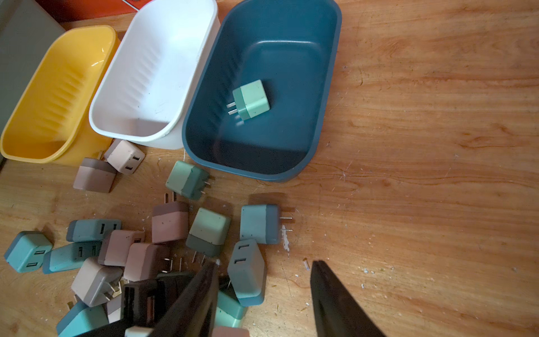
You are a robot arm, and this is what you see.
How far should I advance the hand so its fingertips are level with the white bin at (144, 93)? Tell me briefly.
Approx. 31.0 cm.

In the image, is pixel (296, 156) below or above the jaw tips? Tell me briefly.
In the image, pixel (296, 156) is above the jaw tips.

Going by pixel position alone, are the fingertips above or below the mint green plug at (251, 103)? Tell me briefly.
The fingertips appear below the mint green plug at (251, 103) in the photo.

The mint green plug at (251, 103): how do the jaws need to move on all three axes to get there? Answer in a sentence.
That's 1.9 cm left, 4.0 cm up and 21.2 cm forward.

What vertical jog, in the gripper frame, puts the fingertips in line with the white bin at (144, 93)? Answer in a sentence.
That's 4.0 cm up, gripper frame.

